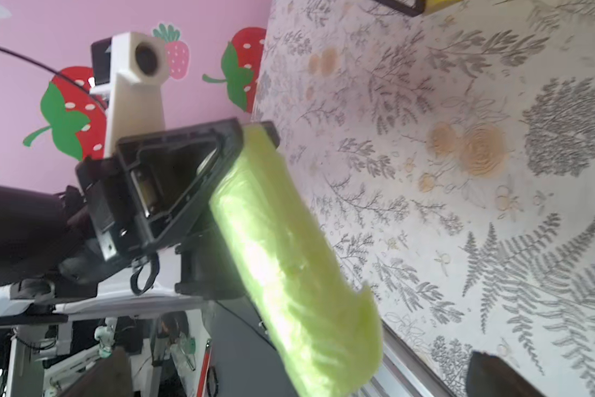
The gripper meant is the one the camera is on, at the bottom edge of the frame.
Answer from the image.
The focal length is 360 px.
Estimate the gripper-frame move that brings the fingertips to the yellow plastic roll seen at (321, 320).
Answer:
1.1cm right, 4.5cm down, 6.1cm forward
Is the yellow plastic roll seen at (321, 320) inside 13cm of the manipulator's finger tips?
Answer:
yes
